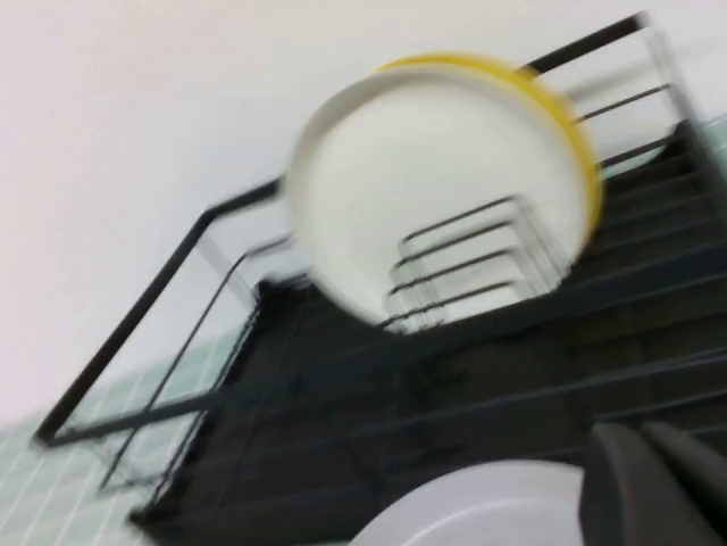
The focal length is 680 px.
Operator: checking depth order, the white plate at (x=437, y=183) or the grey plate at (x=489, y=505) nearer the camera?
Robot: the grey plate
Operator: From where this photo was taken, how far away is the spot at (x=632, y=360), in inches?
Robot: ~15.1in
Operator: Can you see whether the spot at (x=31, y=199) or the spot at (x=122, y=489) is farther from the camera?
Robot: the spot at (x=31, y=199)
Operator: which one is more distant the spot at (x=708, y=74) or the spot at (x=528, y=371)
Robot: the spot at (x=708, y=74)
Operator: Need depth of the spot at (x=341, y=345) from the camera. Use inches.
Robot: ~21.4in
